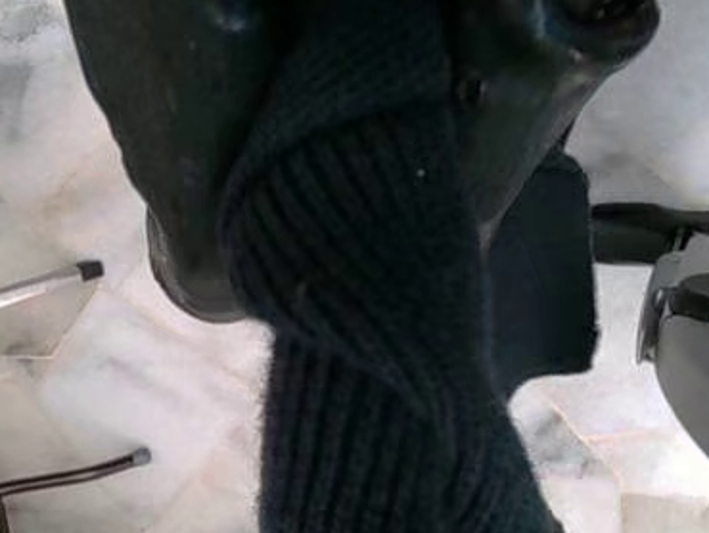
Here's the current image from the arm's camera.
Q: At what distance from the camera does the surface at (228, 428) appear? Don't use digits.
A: One thousand fifty-eight millimetres.
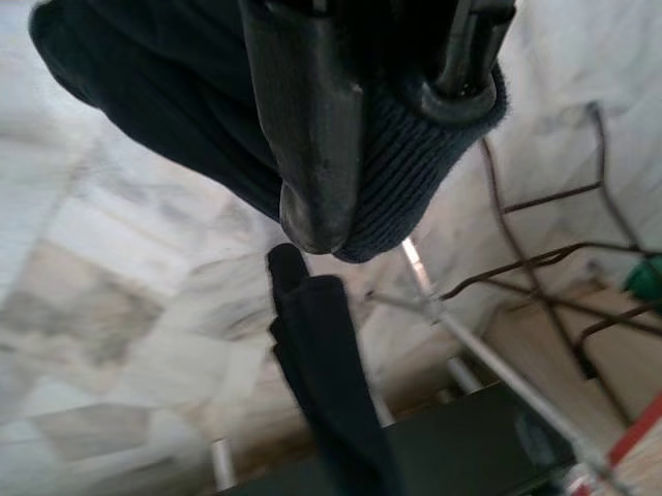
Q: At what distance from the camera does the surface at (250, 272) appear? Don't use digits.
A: One thousand thirty-three millimetres.
